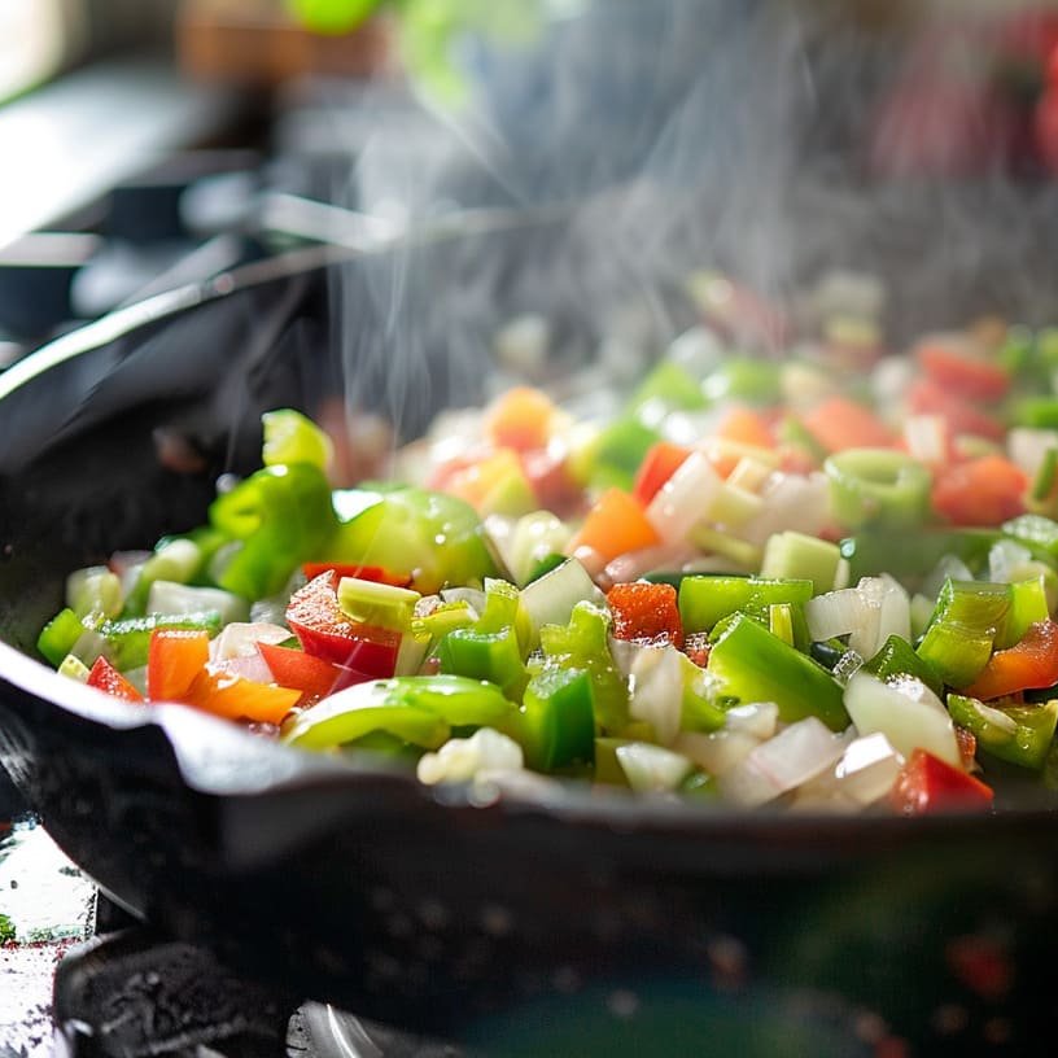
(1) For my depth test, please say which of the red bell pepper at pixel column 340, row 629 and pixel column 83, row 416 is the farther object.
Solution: It's pixel column 83, row 416.
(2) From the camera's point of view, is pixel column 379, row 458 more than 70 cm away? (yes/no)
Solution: no
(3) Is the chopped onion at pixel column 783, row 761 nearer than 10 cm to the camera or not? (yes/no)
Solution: no
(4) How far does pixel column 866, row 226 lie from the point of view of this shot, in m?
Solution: That's 0.561 m.
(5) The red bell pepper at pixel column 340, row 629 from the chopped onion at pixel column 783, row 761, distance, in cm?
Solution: About 8.1 cm.
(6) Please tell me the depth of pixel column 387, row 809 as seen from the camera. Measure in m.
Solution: The camera is 0.270 m from pixel column 387, row 809.
